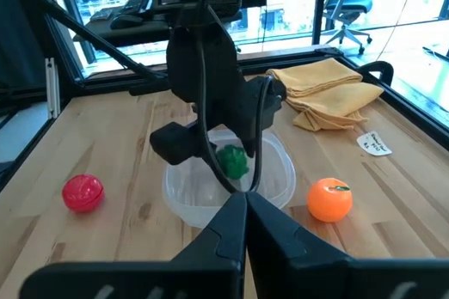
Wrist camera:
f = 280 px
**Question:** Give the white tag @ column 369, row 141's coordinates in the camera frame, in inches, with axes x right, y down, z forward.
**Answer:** 10.2, -1.0, 18.6

